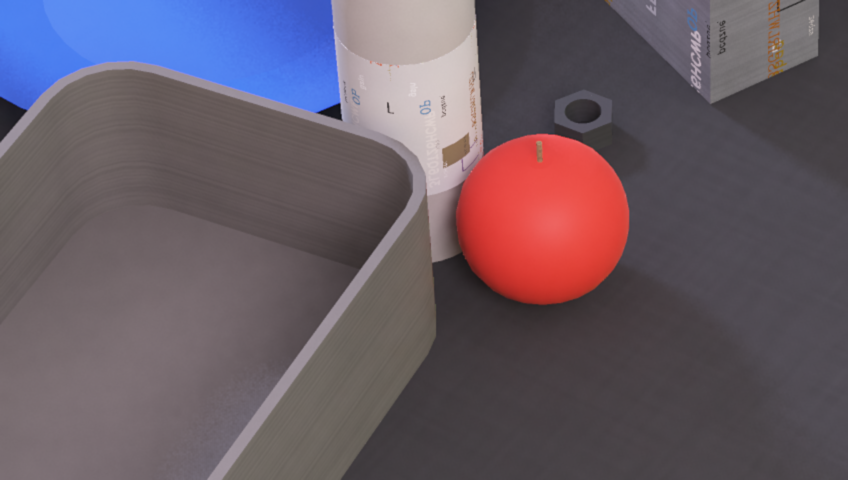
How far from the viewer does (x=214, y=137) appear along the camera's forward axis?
64.54 inches

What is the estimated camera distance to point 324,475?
5.081 ft

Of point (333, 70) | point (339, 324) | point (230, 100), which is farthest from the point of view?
point (333, 70)

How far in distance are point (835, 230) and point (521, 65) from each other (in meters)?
0.180

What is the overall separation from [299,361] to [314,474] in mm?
62

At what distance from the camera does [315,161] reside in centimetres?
161.8

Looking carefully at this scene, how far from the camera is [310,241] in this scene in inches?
65.15

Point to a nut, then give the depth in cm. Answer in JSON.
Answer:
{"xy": [587, 112], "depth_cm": 171.4}

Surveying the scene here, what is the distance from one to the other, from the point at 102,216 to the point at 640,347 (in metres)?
0.253

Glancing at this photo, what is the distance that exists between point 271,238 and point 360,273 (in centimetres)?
14.0

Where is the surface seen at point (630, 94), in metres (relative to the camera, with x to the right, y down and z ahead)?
(0.094, -0.066, 1.730)

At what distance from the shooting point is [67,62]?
1.757m

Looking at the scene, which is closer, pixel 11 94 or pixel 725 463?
pixel 725 463

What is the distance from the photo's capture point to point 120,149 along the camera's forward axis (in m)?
1.665

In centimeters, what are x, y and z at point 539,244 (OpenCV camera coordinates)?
(4.8, 0.2, 158.8)

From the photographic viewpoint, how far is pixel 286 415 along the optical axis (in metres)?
1.495

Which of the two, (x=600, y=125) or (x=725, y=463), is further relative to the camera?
(x=600, y=125)

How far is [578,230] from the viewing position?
158.9cm
